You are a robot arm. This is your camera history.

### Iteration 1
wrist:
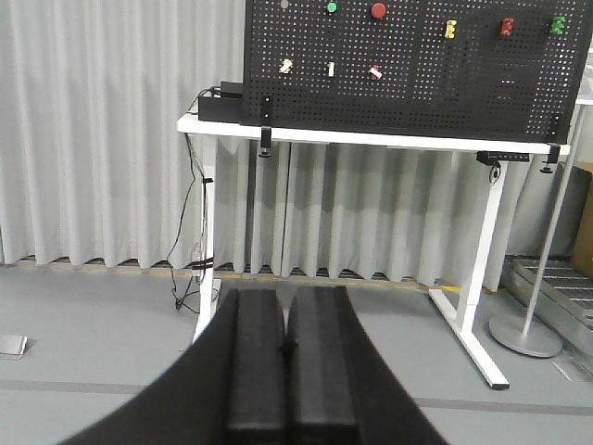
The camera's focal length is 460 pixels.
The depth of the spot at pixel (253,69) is 1.3 m.
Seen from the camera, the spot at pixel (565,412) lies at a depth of 1.5 m.

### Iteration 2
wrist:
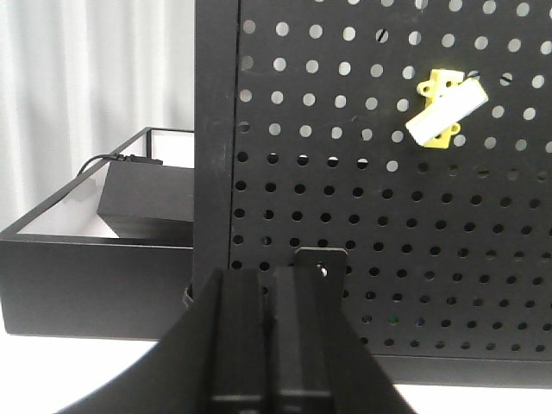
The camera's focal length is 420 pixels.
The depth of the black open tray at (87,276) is 0.3 m.
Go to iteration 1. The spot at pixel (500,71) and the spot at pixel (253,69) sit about 0.7 m from each other.
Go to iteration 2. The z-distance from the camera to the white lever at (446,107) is 0.2 m.
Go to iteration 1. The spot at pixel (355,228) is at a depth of 2.2 m.
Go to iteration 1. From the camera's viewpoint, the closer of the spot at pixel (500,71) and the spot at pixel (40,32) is the spot at pixel (500,71).
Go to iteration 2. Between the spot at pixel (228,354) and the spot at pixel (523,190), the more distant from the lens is the spot at pixel (523,190).
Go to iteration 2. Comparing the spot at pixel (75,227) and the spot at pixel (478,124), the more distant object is the spot at pixel (75,227).
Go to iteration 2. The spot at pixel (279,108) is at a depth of 0.2 m.
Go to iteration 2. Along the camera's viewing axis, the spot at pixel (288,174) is 0.2 m out.
